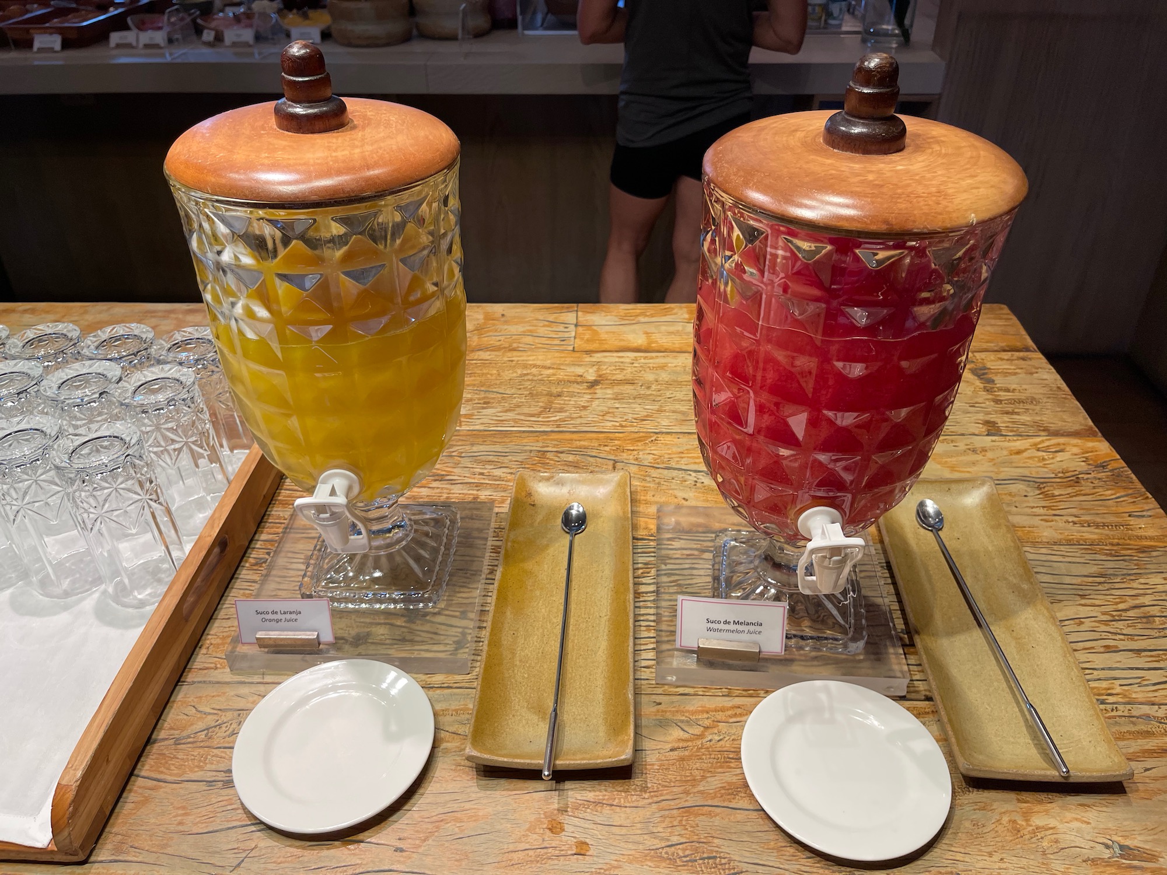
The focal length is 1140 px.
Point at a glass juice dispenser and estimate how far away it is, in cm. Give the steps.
Pixel: (833, 333)
Opposite edges: (791, 641), (889, 58)
Span in the image = sqrt((889 - 791)^2 + (641 - 58)^2) = 591 px
Physical span ≈ 40.2 cm
Distance = focal length * physical span / span in the image = 1140 * 40.2 / 591 = 77.5 cm
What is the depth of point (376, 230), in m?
0.79
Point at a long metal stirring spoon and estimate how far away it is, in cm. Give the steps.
Pixel: (935, 526)
Opposite edges: (921, 500), (1065, 776)
Span in the image = sqrt((1065 - 921)^2 + (776 - 500)^2) = 311 px
Physical span ≈ 28.0 cm
Distance = focal length * physical span / span in the image = 1140 * 28.0 / 311 = 102.6 cm
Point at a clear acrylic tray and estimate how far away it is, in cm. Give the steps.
Pixel: (383, 625)
Opposite edges: (231, 637), (481, 592)
Span in the image = sqrt((481 - 231)^2 + (637 - 592)^2) = 254 px
Physical span ≈ 21.2 cm
Distance = focal length * physical span / span in the image = 1140 * 21.2 / 254 = 95.1 cm
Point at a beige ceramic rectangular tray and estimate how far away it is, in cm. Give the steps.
Pixel: (540, 620)
Opposite edges: (538, 767), (577, 473)
Span in the image = sqrt((577 - 538)^2 + (767 - 473)^2) = 297 px
Physical span ≈ 24.2 cm
Distance = focal length * physical span / span in the image = 1140 * 24.2 / 297 = 92.9 cm
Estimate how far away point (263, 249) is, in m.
0.78
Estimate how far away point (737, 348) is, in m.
0.81
